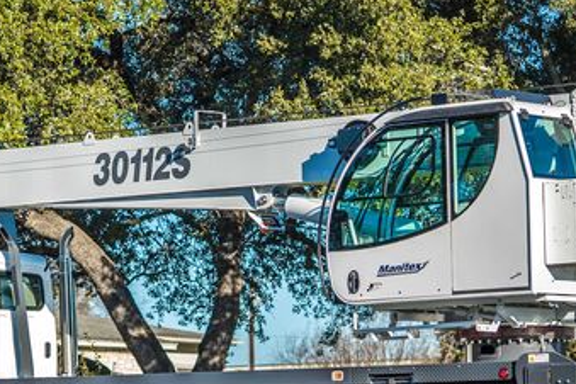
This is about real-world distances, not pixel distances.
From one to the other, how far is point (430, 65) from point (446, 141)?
39.3ft

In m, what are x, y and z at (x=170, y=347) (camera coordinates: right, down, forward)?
(-3.59, 4.77, 61.42)

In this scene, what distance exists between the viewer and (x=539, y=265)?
17.1 metres

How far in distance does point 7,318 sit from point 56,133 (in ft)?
30.9

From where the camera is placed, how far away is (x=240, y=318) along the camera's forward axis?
36.1 m

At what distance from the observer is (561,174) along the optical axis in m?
17.5

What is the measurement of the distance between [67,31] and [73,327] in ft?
34.2

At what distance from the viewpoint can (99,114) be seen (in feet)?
98.8

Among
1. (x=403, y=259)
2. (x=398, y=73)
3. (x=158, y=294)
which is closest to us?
(x=403, y=259)

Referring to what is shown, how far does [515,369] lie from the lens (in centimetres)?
1662

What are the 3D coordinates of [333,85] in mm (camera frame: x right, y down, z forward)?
(676, -1567, 29687)

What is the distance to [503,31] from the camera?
32482 mm

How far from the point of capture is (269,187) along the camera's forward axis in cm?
1904

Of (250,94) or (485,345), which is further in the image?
(250,94)

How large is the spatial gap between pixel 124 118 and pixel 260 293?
523 cm

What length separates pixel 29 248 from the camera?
32.8 metres

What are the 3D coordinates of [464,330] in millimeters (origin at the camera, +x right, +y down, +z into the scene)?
(1560, 1223, 17765)

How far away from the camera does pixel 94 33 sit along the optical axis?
31.2m

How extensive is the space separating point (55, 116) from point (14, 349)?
10.4 meters

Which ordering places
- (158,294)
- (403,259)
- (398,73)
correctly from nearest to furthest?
(403,259) → (398,73) → (158,294)

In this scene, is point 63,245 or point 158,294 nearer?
point 63,245

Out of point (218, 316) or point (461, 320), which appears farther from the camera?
point (218, 316)

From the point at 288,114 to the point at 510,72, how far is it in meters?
4.31
